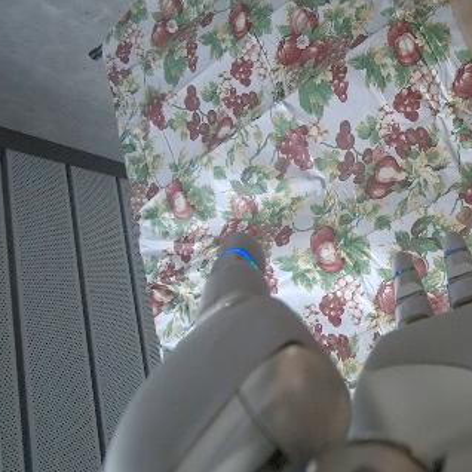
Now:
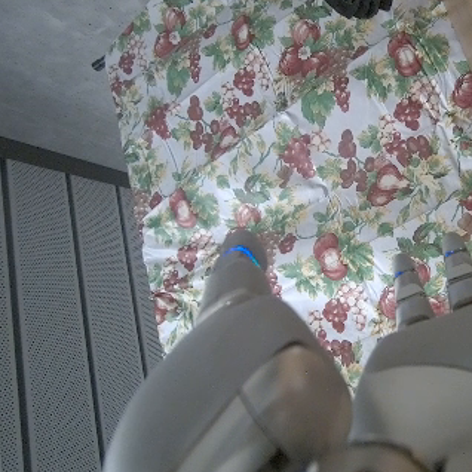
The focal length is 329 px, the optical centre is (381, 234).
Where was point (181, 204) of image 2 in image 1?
[178, 195]
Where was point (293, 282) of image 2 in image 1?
[289, 275]
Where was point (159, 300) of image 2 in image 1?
[156, 292]
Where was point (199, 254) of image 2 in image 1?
[196, 246]
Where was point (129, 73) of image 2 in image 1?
[127, 62]
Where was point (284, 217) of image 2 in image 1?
[281, 209]
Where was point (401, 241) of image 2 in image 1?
[399, 234]
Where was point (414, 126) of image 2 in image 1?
[414, 118]
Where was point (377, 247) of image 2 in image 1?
[374, 240]
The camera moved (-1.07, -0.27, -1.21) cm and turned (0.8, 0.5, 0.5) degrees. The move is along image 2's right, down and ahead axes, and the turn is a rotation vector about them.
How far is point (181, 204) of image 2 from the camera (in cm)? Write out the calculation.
Same point in image 1: (178, 195)
Lens distortion: small
Corrected for the turn = (178, 195) rotated by (-0.8, -0.5, -0.5) degrees = (174, 201)
Disparity in x = 174 - 181 = -7 px, too small to triangulate
Estimated depth ≈ 78.8 cm
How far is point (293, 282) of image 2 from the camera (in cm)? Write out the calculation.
Same point in image 1: (289, 275)
Lens distortion: small
Corrected for the turn = (289, 275) rotated by (-0.8, -0.5, -0.5) degrees = (286, 281)
Disparity in x = 286 - 293 = -7 px, too small to triangulate
Estimated depth ≈ 68.4 cm
